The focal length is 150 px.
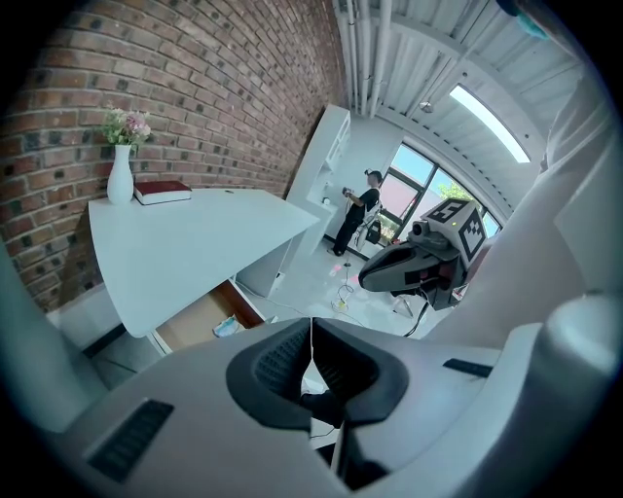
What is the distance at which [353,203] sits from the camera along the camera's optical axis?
8.262ft

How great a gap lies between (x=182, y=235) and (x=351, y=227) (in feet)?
8.196

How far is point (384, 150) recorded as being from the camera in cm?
250.0

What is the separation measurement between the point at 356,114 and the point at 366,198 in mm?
1900

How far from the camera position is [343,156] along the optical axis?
258.2cm

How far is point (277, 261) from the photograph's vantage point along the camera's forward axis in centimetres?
107.6

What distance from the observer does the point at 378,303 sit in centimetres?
193.6

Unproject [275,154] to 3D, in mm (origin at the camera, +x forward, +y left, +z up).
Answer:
(1260, 351, 901)

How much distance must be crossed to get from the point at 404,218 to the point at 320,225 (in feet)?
7.736

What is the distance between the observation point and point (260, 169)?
3.904 ft

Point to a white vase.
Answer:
(120,174)

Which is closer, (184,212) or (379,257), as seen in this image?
(379,257)

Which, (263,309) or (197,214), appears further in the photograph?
(263,309)

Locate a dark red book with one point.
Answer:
(161, 192)

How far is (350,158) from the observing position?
104.55 inches

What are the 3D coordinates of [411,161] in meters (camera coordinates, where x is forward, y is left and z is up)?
(2.645, -2.196, 1.907)

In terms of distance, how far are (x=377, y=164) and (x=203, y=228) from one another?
318.6 centimetres

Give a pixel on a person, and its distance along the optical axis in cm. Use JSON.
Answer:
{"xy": [365, 204], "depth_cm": 243.2}

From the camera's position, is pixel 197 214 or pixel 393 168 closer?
pixel 197 214

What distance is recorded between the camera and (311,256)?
7.513 feet
